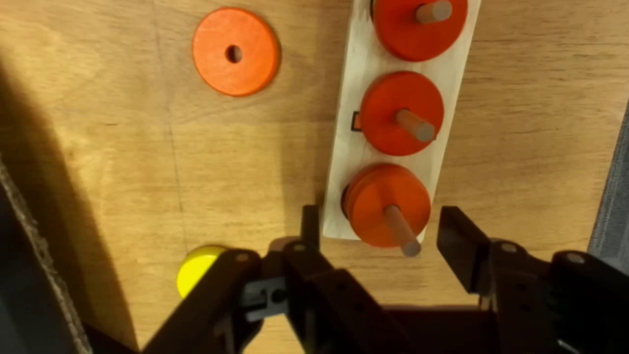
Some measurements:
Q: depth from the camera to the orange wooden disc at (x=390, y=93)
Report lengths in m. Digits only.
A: 0.154
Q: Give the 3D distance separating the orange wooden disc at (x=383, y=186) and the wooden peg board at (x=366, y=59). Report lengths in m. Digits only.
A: 0.057
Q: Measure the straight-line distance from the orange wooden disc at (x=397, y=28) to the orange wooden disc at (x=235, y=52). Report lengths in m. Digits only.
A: 0.072
